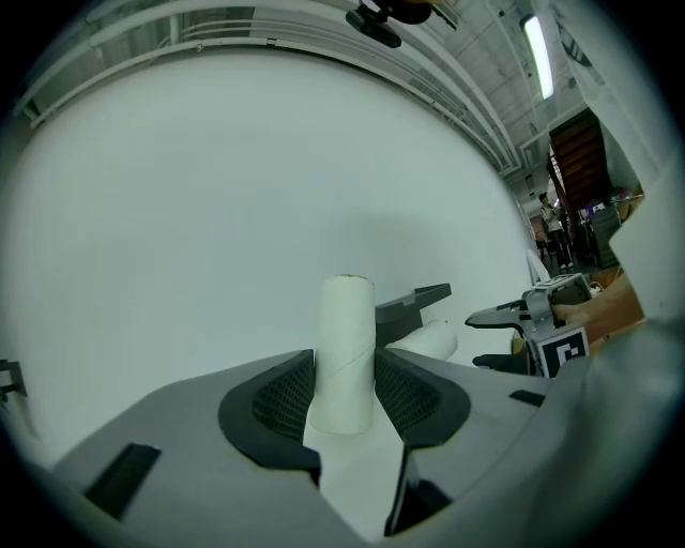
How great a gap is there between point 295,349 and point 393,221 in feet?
1.122

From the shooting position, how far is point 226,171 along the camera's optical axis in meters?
0.244

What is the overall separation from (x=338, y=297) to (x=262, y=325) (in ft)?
0.559

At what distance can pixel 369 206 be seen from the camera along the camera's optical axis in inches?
13.97

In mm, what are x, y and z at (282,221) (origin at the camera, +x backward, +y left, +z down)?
(-269, 109, -91)

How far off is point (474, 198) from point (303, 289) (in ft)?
3.416

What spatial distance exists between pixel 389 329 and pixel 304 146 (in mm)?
457

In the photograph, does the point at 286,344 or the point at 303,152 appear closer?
the point at 286,344

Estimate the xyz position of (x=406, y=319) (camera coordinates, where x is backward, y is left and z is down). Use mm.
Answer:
(-318, -131, 99)

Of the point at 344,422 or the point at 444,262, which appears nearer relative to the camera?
the point at 344,422

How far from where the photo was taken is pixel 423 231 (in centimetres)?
40.9

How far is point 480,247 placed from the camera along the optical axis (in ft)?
1.906

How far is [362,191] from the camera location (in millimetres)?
358

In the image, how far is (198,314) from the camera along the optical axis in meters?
0.188

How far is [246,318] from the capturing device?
0.216 metres

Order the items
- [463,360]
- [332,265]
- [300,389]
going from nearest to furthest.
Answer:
1. [300,389]
2. [332,265]
3. [463,360]

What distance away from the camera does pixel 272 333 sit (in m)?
0.226

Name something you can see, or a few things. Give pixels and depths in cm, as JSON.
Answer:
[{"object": "tube", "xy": [346, 341], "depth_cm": 10.7}]
